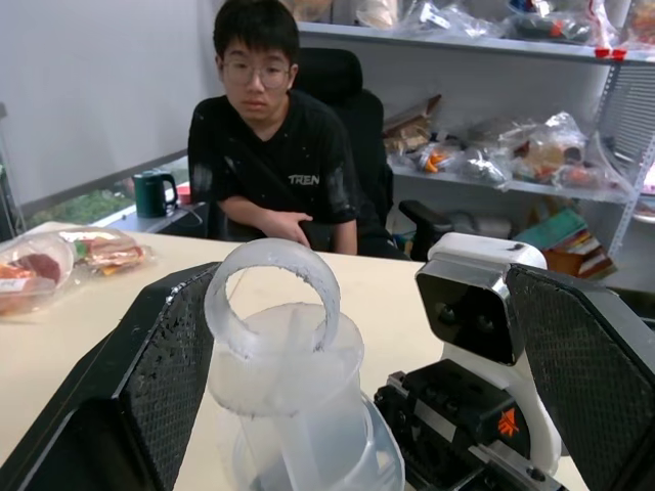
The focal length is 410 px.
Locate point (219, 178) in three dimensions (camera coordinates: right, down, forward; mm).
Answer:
(-275, -176, 1046)

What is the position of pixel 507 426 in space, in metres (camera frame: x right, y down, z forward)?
(0.071, 0.070, 0.156)

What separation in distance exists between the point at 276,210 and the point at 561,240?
1077mm

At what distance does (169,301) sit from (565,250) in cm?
165.8

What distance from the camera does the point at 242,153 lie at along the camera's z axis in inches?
39.65

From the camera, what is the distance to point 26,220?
34.48 inches

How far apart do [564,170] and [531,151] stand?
12.3 centimetres

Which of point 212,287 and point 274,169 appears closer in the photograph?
point 212,287

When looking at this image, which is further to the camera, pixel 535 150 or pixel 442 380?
pixel 535 150

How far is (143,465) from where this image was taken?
62 mm

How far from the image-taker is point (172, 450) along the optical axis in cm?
6.9

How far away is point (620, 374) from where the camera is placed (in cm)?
6.2

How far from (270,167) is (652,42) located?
4.081 ft

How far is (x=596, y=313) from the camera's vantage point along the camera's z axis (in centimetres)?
6.9

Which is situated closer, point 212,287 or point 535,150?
point 212,287

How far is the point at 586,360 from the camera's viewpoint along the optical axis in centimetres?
7.0

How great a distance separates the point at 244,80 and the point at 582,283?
0.905 m

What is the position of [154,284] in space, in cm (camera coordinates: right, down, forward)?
(-3.3, 0.8, 7.8)

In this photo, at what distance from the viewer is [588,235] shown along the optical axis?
4.654ft

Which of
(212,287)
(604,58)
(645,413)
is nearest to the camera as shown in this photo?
(645,413)

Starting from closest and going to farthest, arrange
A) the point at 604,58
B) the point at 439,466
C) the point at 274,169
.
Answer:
the point at 439,466
the point at 274,169
the point at 604,58

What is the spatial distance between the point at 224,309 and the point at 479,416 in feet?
0.354

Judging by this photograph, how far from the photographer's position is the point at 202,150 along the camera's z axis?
1.029 metres
